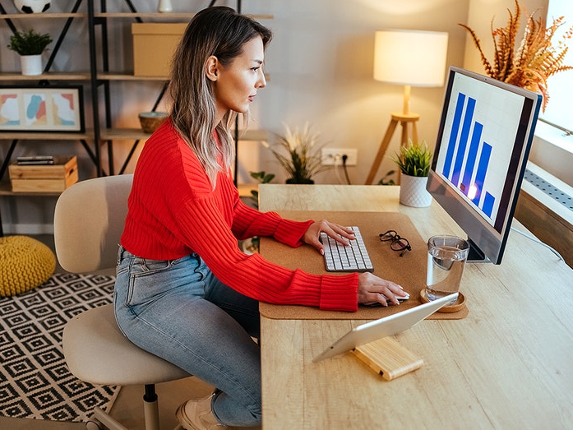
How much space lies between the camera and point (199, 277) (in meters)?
1.62

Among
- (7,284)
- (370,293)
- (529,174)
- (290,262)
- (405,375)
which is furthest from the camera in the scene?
(7,284)

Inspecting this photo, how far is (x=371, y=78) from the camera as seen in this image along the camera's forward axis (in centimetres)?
349

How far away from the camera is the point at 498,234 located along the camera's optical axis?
1.36m

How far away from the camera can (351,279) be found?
131 centimetres

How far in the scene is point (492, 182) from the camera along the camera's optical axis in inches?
55.9

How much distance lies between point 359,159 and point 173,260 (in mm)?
2224

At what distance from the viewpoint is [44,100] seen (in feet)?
11.0

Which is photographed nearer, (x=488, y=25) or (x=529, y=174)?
(x=529, y=174)

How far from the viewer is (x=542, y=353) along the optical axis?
115cm

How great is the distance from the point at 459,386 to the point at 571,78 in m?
1.83

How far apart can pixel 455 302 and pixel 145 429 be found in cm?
106

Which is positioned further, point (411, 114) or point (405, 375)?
point (411, 114)

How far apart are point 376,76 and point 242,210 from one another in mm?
1668

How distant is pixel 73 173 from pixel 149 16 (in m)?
0.91

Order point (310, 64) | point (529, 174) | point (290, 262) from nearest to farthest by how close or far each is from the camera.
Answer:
point (290, 262) < point (529, 174) < point (310, 64)

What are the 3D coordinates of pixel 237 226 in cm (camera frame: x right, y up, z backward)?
(-13, -3, -176)

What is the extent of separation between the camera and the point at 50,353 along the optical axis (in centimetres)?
248

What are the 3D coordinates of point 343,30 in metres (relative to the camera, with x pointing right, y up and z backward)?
(0.29, 0.96, -3.40)

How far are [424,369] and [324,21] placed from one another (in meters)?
2.62

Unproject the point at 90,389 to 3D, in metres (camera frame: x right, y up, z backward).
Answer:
(-0.67, -0.59, -2.26)

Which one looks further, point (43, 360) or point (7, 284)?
point (7, 284)

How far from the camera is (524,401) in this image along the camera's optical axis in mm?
1009
